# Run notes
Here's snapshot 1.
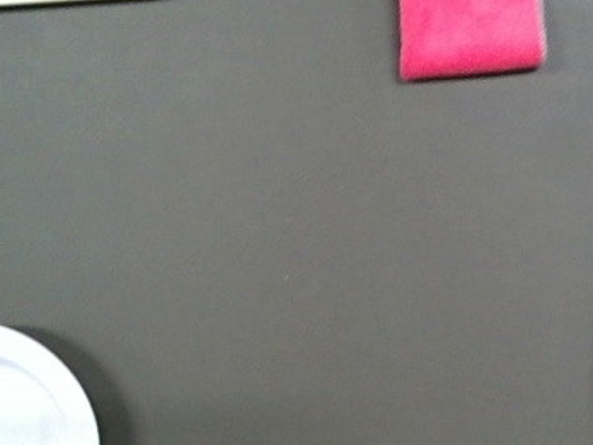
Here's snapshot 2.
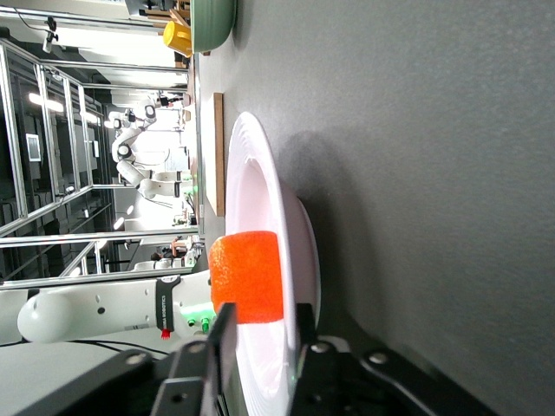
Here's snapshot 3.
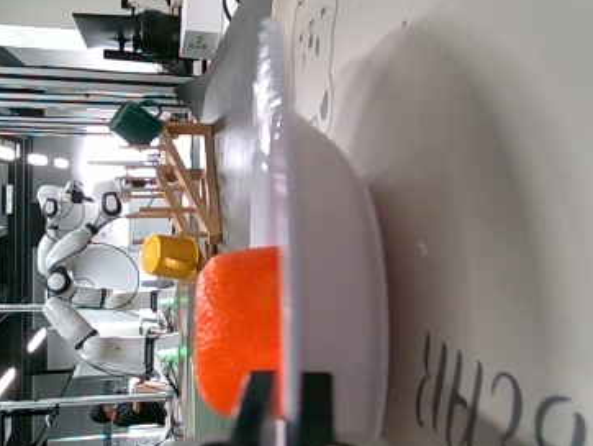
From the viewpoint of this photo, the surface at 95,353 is 265.1 cm away.
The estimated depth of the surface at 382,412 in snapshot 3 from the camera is 17.0 cm.
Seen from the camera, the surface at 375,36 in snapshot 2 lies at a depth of 13.2 cm.
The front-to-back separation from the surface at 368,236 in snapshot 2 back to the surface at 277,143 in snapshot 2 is 12.9 cm.
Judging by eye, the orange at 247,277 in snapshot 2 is 19.1 cm from the camera.
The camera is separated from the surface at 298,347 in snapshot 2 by 13.2 cm.
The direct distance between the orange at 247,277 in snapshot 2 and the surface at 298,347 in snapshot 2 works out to 6.6 cm.
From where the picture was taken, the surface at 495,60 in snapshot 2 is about 8.2 cm away.
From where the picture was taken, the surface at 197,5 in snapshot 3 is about 112.4 cm away.
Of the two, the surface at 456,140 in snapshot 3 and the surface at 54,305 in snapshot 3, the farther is the surface at 54,305 in snapshot 3.
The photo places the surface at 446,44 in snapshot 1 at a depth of 54.3 cm.
